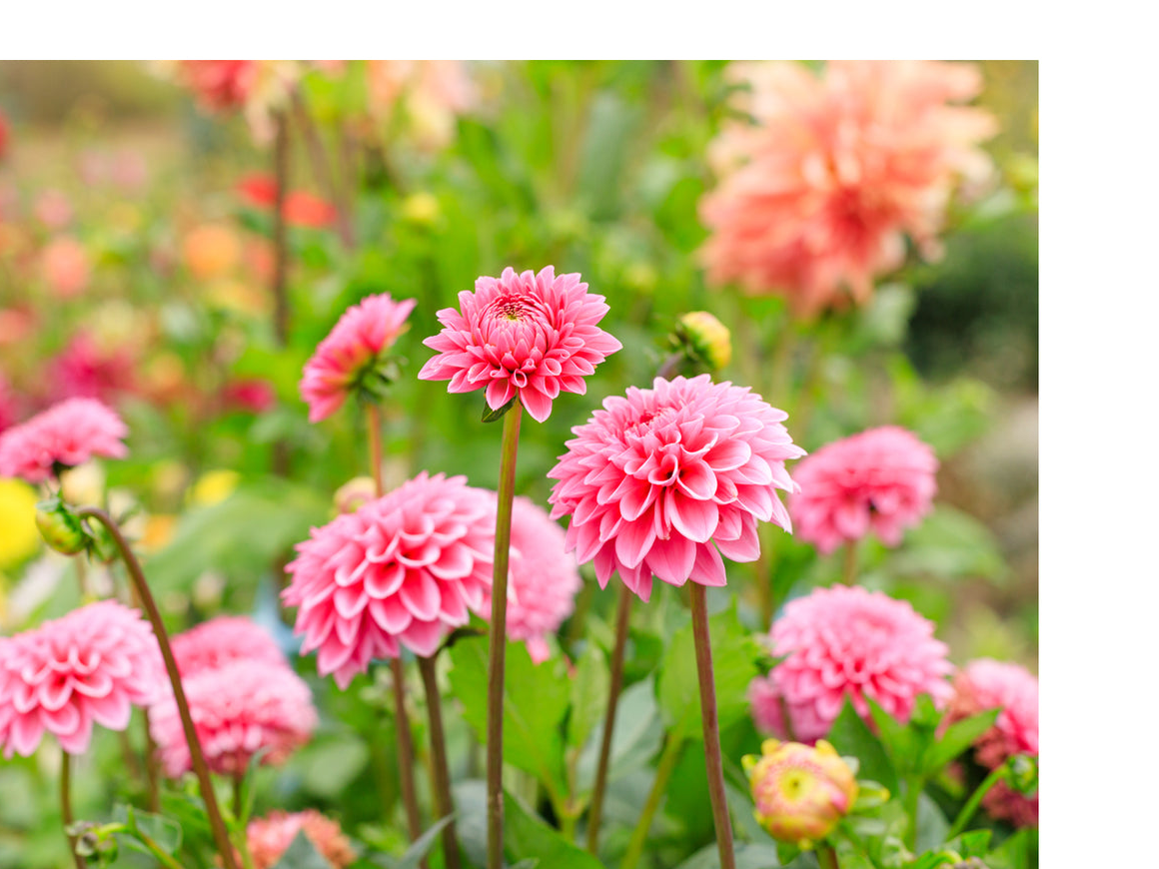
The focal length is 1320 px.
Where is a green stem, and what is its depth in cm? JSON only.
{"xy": [497, 659], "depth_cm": 50.1}
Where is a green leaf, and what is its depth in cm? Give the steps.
Location: (520, 706)
Edge pixels: (467, 638), (565, 793)
Span in pixels = √((565 - 467)² + (793 - 638)²) = 183 px
Actual span ≈ 8.0 cm
Depth = focal length × actual span / span in pixels = 1320 × 8.0 / 183 = 57.7 cm
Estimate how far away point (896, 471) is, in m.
0.68
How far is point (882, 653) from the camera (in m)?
0.59
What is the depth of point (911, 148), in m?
0.80
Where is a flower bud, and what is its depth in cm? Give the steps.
Location: (799, 790)
Edge pixels: (745, 757), (841, 816)
Span in pixels = √((841 - 745)² + (816 - 757)²) = 113 px
Actual span ≈ 4.3 cm
Depth = focal length × actual span / span in pixels = 1320 × 4.3 / 113 = 50.2 cm
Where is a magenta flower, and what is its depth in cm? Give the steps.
Location: (674, 481)
Edge pixels: (568, 530), (786, 433)
Span in pixels = √((786 - 568)² + (530 - 433)²) = 239 px
Actual span ≈ 7.8 cm
Depth = focal length × actual span / span in pixels = 1320 × 7.8 / 239 = 43.1 cm
